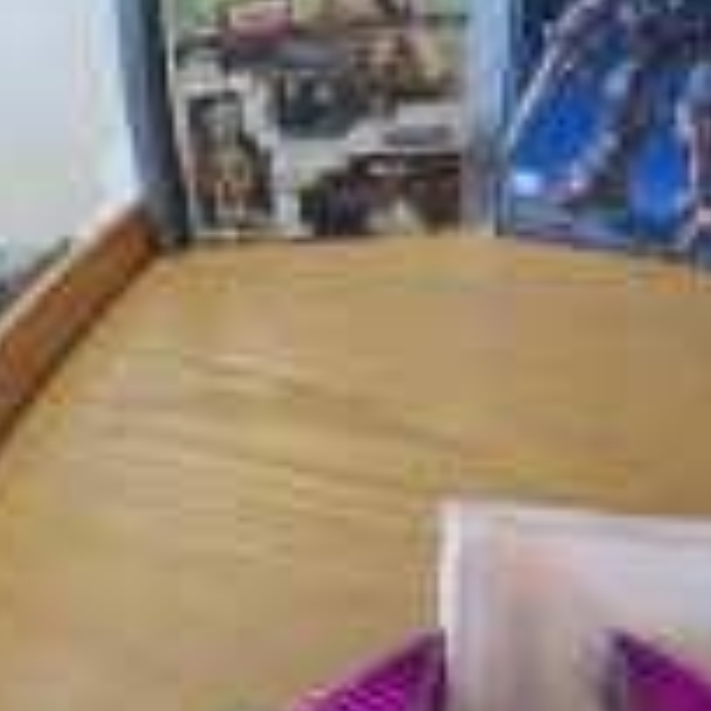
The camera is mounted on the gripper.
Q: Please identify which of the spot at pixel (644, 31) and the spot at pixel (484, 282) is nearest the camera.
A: spot at pixel (644, 31)
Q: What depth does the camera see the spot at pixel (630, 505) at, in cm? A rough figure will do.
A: 23
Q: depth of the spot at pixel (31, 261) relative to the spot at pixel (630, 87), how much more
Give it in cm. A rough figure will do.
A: 48
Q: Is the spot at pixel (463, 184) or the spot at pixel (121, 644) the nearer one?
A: spot at pixel (121, 644)
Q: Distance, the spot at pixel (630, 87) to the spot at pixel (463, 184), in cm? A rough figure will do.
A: 15
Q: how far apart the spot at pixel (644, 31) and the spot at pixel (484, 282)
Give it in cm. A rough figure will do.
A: 18
